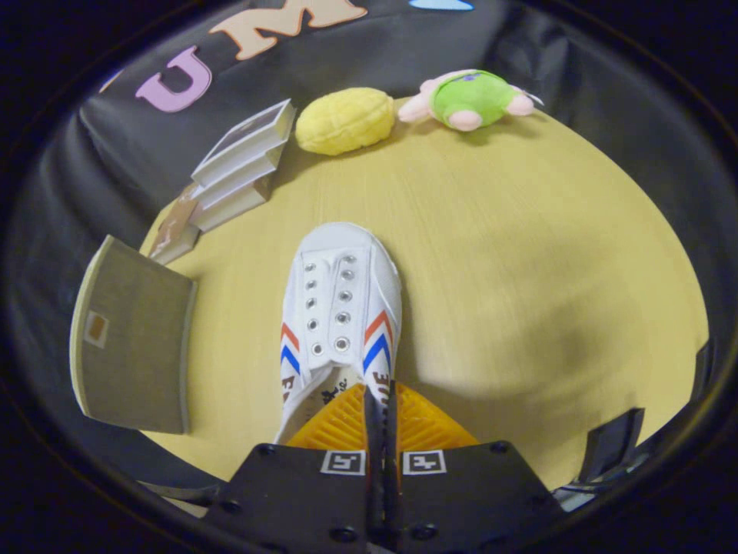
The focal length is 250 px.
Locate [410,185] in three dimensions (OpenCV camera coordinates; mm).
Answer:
(49, -126, 284)

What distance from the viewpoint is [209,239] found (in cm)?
38.5

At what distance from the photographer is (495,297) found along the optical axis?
0.626 ft

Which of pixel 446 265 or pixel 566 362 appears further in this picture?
pixel 446 265

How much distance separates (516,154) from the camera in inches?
10.17

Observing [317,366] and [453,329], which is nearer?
[317,366]

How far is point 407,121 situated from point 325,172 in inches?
6.18

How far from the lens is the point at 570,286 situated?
17.0cm

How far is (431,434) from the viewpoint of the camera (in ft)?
0.29

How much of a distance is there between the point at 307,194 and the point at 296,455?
1.157ft

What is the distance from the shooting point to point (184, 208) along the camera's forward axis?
1.417 ft

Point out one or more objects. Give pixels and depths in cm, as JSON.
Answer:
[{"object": "white shoe", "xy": [340, 308], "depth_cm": 16.5}, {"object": "pale wood table", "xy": [540, 254], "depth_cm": 19.3}]

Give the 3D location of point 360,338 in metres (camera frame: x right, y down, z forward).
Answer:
(-0.006, 0.043, 0.152)

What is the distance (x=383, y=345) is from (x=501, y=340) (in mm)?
98

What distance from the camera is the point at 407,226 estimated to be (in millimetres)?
255

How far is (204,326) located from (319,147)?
1.110 ft

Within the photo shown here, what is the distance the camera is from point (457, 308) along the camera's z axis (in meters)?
0.20

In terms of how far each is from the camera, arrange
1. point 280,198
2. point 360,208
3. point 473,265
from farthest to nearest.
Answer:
point 280,198, point 360,208, point 473,265
